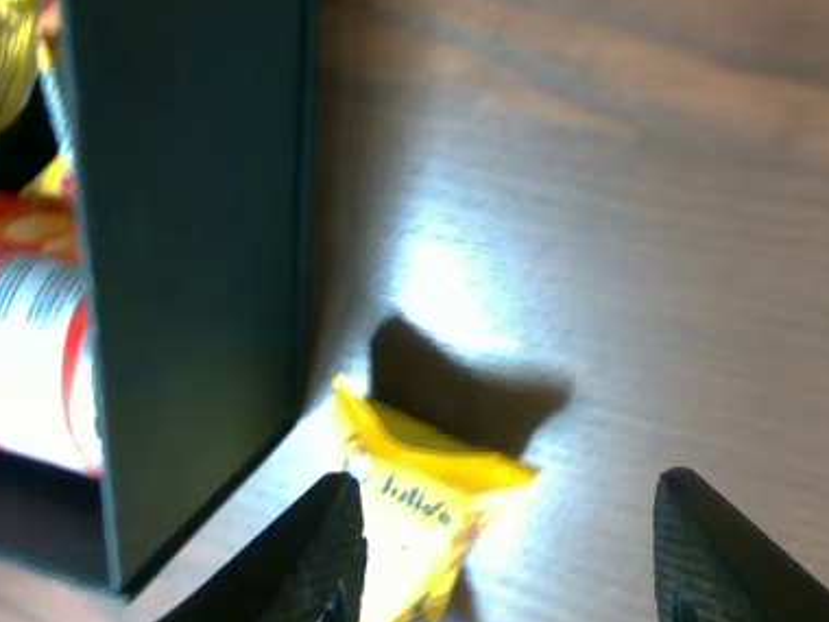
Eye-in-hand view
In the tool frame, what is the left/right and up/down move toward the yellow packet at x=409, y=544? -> 1.0 in to the left, 3.2 in down
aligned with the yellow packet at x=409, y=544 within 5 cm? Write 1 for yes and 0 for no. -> 0
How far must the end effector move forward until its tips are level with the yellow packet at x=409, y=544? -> around 3.0 in
